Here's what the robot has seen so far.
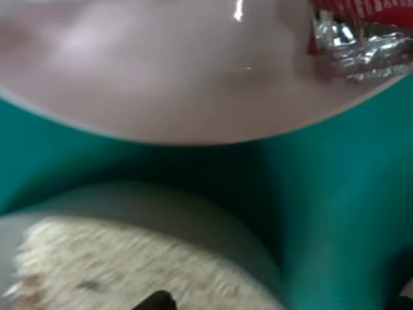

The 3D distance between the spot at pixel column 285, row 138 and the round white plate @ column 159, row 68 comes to 4cm.
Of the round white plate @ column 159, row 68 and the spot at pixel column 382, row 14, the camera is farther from the round white plate @ column 159, row 68.
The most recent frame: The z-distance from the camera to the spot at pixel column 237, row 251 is 12cm.
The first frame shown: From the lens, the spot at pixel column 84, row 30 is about 12cm away.
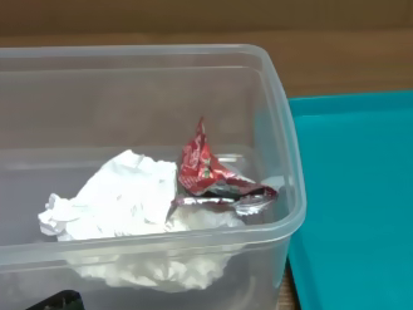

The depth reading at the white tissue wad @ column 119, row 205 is 28cm.
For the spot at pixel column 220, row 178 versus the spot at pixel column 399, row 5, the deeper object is the spot at pixel column 399, row 5.
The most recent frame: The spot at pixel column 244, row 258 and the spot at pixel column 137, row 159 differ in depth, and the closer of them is the spot at pixel column 244, row 258.
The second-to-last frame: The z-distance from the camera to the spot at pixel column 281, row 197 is 14cm.
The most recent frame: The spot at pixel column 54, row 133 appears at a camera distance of 35cm.
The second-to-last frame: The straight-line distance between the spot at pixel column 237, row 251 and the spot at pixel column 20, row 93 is 8cm.
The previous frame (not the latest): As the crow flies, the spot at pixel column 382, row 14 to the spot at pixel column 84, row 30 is 8cm.
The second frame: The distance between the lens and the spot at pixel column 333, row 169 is 34cm.
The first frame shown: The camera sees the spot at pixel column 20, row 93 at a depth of 12cm.
